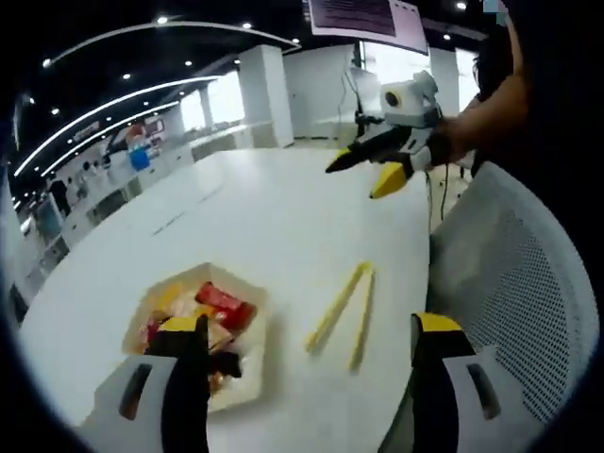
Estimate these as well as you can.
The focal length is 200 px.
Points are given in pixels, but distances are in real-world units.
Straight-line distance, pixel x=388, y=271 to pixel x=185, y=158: 271 cm.
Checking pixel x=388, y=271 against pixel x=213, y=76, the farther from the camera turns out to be pixel x=213, y=76.
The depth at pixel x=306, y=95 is 404 cm.
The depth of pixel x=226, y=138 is 271 cm.
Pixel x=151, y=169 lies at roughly 170 cm from the camera.
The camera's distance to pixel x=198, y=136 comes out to 357 cm.
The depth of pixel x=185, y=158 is 211 cm.
